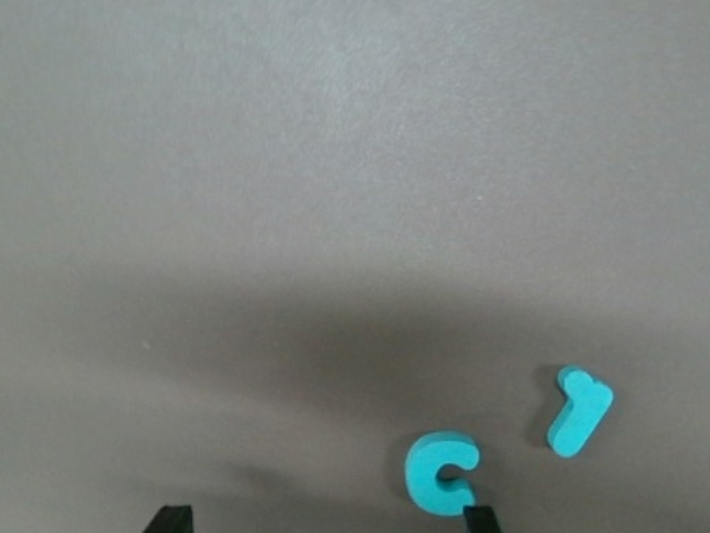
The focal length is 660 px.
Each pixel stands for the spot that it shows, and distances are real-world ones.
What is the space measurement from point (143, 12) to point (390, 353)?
124 mm

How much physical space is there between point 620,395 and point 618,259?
0.141 ft

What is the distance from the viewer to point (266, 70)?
19.4 centimetres

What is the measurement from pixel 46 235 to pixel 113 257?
21mm

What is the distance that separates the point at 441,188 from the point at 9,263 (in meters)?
0.133

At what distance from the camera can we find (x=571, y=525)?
20.9 centimetres

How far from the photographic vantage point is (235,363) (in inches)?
8.03

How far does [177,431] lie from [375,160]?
10.4 centimetres

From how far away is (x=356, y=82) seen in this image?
0.194 m

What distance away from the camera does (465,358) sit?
20.3cm

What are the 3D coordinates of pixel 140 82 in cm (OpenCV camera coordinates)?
(-6.3, -5.4, 19.5)

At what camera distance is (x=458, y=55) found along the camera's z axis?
0.633ft

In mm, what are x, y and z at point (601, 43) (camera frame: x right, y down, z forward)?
(72, -65, 192)

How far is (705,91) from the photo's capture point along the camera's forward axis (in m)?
0.193

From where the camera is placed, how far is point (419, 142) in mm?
196

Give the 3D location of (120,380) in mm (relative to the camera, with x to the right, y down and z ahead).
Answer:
(-73, 35, 205)

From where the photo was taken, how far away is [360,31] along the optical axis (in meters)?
0.193

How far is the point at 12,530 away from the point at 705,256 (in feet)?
0.771
